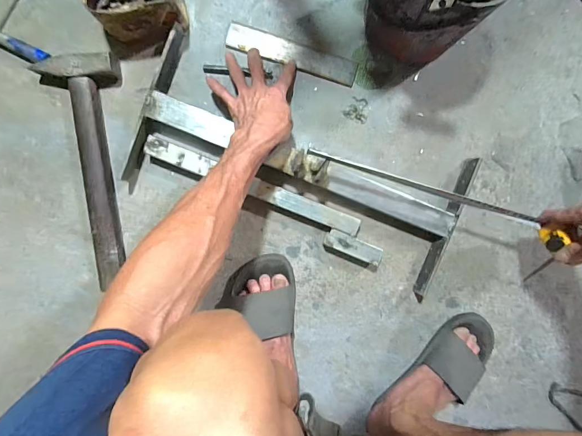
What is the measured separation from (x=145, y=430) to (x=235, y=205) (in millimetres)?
257

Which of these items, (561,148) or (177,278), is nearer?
(177,278)

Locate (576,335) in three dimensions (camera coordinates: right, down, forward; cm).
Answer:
(52.6, 21.6, 62.7)

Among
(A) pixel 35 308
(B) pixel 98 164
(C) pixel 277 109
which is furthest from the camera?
(A) pixel 35 308

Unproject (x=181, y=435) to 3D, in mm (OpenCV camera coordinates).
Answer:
(-50, 100, 166)

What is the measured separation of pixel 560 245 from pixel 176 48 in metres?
0.636

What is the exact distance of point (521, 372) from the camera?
0.631 metres

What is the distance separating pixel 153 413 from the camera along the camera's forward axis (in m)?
0.172

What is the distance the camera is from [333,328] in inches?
24.09

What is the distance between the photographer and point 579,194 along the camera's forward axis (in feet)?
2.013

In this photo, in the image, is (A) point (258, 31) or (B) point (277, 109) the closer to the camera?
(B) point (277, 109)

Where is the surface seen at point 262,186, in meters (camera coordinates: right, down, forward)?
(-0.043, -0.049, 0.550)

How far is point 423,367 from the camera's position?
576 millimetres

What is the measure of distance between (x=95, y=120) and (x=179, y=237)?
312 mm

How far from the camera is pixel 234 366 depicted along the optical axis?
0.193m

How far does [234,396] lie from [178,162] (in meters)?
0.429

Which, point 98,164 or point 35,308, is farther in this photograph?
point 35,308

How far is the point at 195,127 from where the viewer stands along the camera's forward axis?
537 millimetres

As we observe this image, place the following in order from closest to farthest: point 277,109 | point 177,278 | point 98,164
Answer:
point 177,278 < point 277,109 < point 98,164

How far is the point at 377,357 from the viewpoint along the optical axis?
0.613 metres

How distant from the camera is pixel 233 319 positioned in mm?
237

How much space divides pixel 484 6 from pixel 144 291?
470 mm

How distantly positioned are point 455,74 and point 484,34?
80mm
